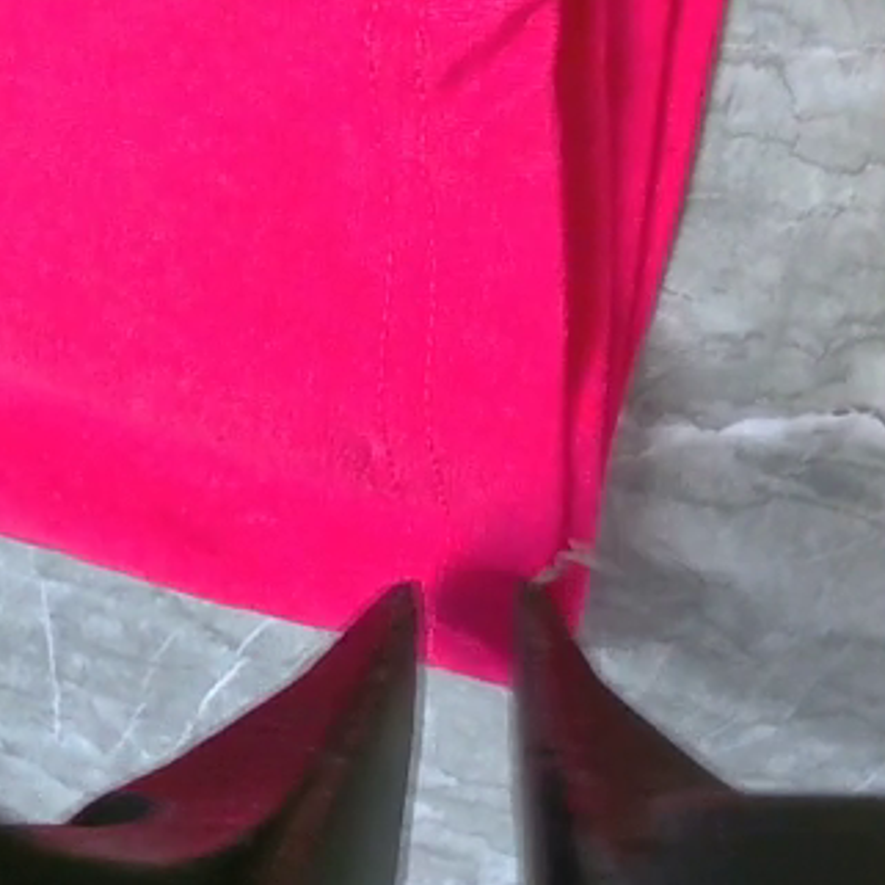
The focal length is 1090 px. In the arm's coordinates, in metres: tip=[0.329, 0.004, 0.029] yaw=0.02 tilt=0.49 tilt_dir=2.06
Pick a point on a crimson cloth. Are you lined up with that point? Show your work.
Crimson cloth: pixel (158, 199)
Spot straight below the gripper: (487, 563)
Offset right in the picture ≈ -0.046 m
Offset up in the picture ≈ 0.052 m
Picture right, in the arm's axes = (cos(yaw), sin(yaw)) = (cos(0.02), sin(0.02)) = (1.000, 0.020)
Picture up, in the arm's axes = (-sin(yaw), cos(yaw)) = (-0.020, 1.000)
Move = offset right × picture right + offset up × picture up = -0.046 × (1.000, 0.020) + 0.052 × (-0.020, 1.000) = (-0.047, 0.051) m
New position = tip + move = (0.329, 0.004) + (-0.047, 0.051) = (0.282, 0.055) m
Distance to move = √((-0.047)² + 0.051²) = 0.069 m
Lined up (within 0.02 m)? 0.069 ≥ 0.02, so no
